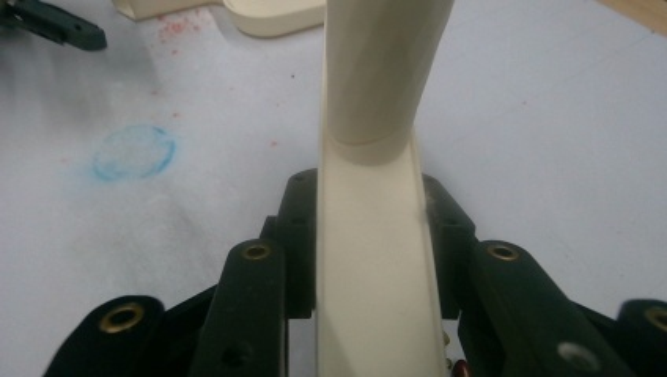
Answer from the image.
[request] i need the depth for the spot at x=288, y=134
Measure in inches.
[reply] 8.5 in.
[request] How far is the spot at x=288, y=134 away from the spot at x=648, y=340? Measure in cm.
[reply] 19.0 cm.
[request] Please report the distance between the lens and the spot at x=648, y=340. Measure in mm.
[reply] 53 mm.
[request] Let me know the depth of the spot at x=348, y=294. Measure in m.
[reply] 0.074 m.
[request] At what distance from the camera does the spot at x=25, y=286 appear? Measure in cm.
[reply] 16.5 cm.
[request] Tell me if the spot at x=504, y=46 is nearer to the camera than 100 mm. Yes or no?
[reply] No.
